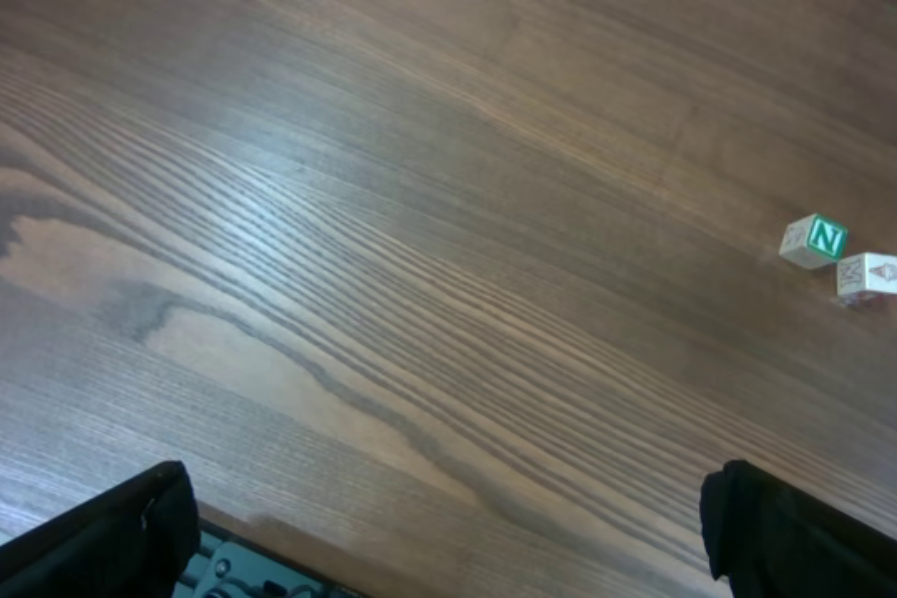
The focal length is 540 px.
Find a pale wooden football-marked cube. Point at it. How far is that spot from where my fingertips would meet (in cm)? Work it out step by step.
Where the fingertips would meet: pixel (453, 491), depth ≈ 9.5 cm
Pale wooden football-marked cube: pixel (813, 241), depth ≈ 40.9 cm
Ahead = object depth - fingertip depth = 40.9 - 9.5 = 31.4 cm
Right of the fingertips ≈ 27.2 cm
Down from the fingertips ≈ -7.9 cm
Distance = √(ahead² + right² + down²) = √(31.4² + 27.2² + (-7.9)²) = 42.3 cm
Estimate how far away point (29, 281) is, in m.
0.38
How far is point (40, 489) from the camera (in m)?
0.36
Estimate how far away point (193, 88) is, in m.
0.41
